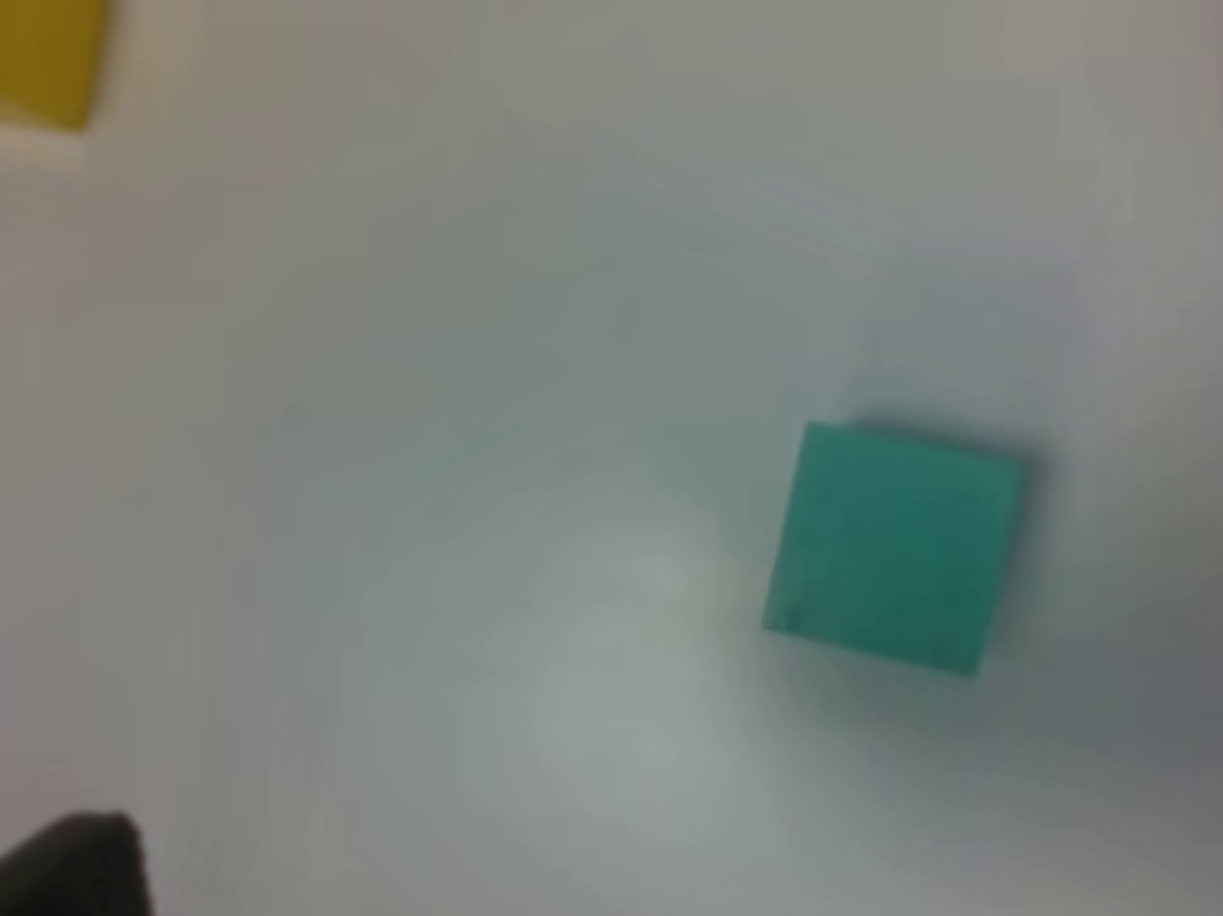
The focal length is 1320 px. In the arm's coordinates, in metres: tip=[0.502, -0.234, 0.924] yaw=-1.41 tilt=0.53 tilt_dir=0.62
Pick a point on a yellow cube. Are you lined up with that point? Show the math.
Yellow cube: pixel (20, 55)
Where the gripper would land: (835, 720)
Error right in the image ~ -0.186 m
Error up in the image ~ 0.155 m
Image right, in the arm's axes = (cos(yaw), sin(yaw)) = (cos(-1.41), sin(-1.41)) = (0.160, -0.987)
Image up, in the arm's axes = (-sin(yaw), cos(yaw)) = (0.987, 0.160)
Move = error right * image right + error up * image up = -0.186 * (0.160, -0.987) + 0.155 * (0.987, 0.160) = (0.123, 0.208) m
Target = tip + move = (0.502, -0.234) + (0.123, 0.208) = (0.625, -0.026) m
Distance to move = sqrt(0.123**2 + 0.208**2) = 0.242 m
Lined up (within 0.02 m)? 0.242 >= 0.02, so no
